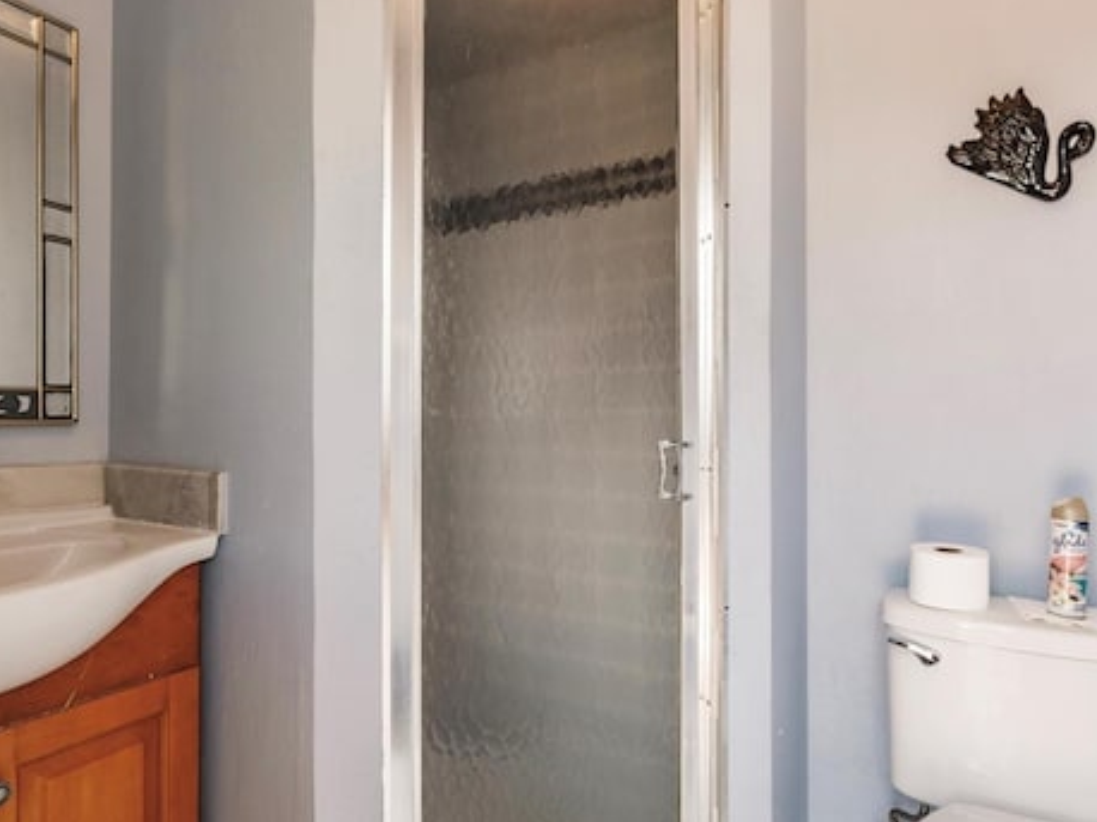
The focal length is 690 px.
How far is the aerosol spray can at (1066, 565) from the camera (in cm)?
123.9
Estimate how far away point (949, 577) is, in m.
1.288
